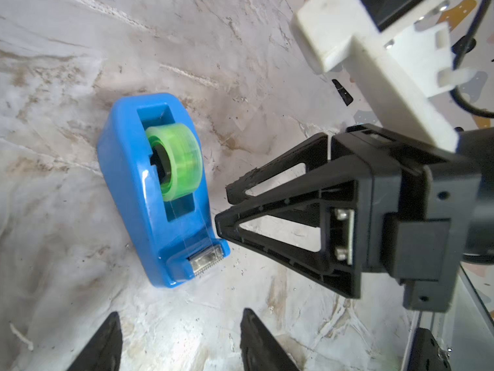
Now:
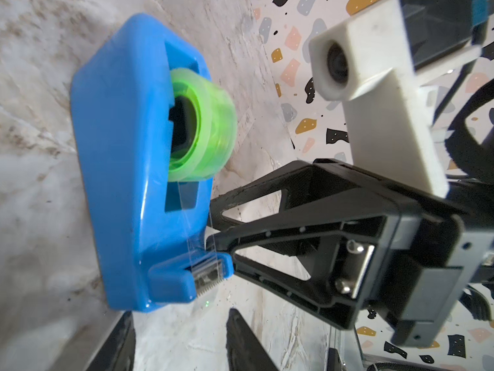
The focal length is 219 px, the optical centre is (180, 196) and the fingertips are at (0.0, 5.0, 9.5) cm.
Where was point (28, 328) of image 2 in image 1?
[59, 276]
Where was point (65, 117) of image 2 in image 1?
[70, 144]
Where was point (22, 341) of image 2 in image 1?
[57, 283]
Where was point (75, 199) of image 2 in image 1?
[82, 197]
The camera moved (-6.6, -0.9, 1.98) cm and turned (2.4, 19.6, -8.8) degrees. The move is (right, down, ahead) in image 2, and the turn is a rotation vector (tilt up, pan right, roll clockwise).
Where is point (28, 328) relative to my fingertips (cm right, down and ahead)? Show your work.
In image 1: (59, 276)
Lens distortion: small
Without the rotation = (59, 276) rotated by (-2.4, -19.6, 8.8) degrees = (-90, 282)
Disparity in x = -90 − 28 = -118 px
Pixels from centre = -90 − 180 = -270 px
Depth = (focal length × move right − pixels from centre × move ahead) / disparity = (219 × (-6.6) − (-270) × 1.98) / (-118) = (-1445.4 − (-534.6)) / (-118) = -910.8 / (-118) = 7.7 cm
Right of the camera ≈ -5.4 cm
Down from the camera ≈ 4.4 cm
From the fingertips = (right, down, depth) − fingertips = (-5.4, 4.4, 7.7) − (0.0, 5.0, 9.5) = (-5.4, -0.6, -1.8) cm
Between the fingers? no
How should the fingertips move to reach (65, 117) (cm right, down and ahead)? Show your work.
In image 1: (70, 144)
Lens distortion: small
Without the rotation = (70, 144) rotated by (-2.4, -19.6, 8.8) degrees = (-33, 113)
Disparity in x = -33 − 65 = -98 px
Pixels from centre = -33 − 180 = -213 px
Depth = (focal length × move right − pixels from centre × move ahead) / disparity = (219 × (-6.6) − (-213) × 1.98) / (-98) = (-1445.4 − (-421.74)) / (-98) = -1023.66 / (-98) = 10.4 cm
Right of the camera ≈ -5.4 cm
Down from the camera ≈ -3.6 cm
From the fingertips = (right, down, depth) − fingertips = (-5.4, -3.6, 10.4) − (0.0, 5.0, 9.5) = (-5.4, -8.6, 0.9) cm
Between the fingers? no
